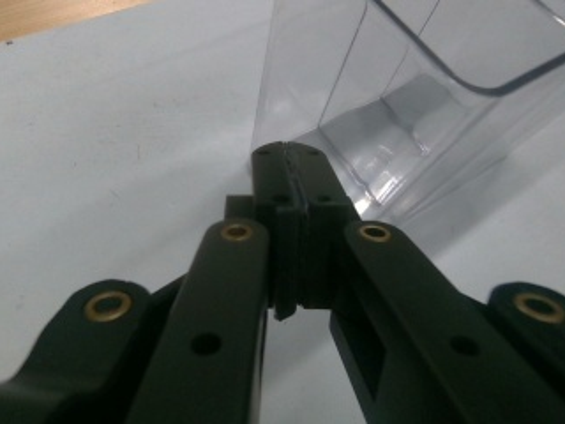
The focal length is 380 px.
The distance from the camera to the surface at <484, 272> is 16.9 cm.
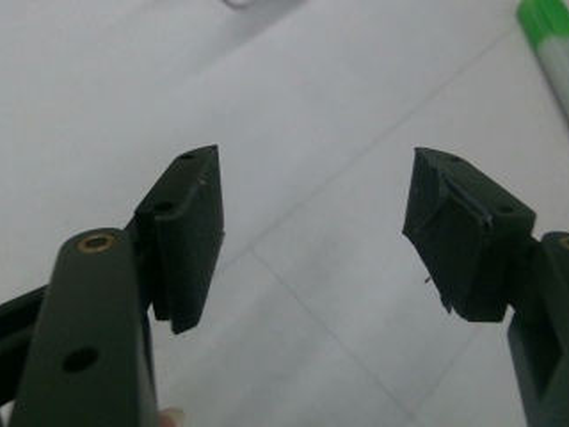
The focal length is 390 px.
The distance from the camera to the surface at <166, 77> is 21.6 cm.
